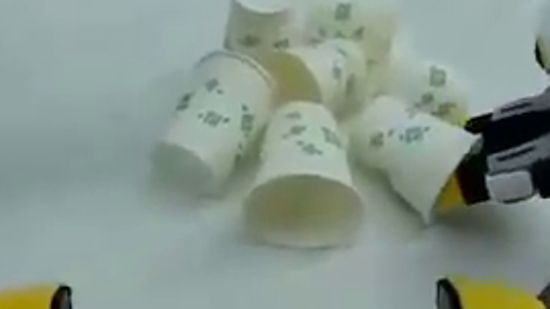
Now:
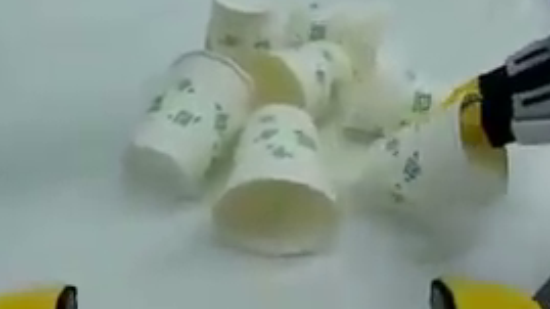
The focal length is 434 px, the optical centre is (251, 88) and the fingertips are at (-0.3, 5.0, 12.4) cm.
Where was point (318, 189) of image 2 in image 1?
[346, 184]
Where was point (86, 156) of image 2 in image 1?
[107, 158]
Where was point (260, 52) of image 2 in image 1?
[279, 50]
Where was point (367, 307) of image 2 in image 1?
[389, 299]
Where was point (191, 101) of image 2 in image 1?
[219, 102]
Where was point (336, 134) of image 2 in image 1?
[354, 127]
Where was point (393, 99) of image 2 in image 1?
[408, 91]
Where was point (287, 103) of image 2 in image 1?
[307, 100]
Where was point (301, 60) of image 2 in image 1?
[318, 57]
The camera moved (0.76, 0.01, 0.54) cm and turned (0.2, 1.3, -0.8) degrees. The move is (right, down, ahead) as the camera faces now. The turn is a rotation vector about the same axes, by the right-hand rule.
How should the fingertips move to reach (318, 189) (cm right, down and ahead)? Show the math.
In image 1: (346, 184)
Lens distortion: too large to triangulate
Depth ≈ 23.8 cm
Right of the camera = (x − centre x) × depth / focal length = (318 − 251) × 23.8 / 434 = 3.7 cm
Down from the camera = (y − centre y) × depth / focal length = (189 − 88) × 23.8 / 434 = 5.5 cm
Offset = (right, down, depth) − fingertips = (3.7, 5.5, 23.8) − (-0.3, 5.0, 12.4) = (4.0, 0.5, 11.4) cm
If I closed now, would that point be between the fingertips? no
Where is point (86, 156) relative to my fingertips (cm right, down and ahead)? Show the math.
In image 1: (107, 158)
Lens distortion: too large to triangulate
Depth ≈ 31.2 cm
Right of the camera ≈ -12.5 cm
Down from the camera ≈ 5.2 cm
Offset = (right, down, depth) − fingertips = (-12.5, 5.2, 31.2) − (-0.3, 5.0, 12.4) = (-12.2, 0.2, 18.8) cm
If I closed now, would that point be between the fingertips? no
